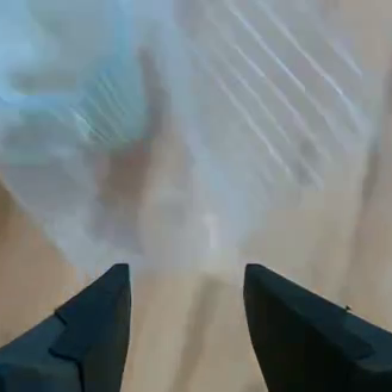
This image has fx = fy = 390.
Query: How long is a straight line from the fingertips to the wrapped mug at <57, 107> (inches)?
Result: 9.8 inches
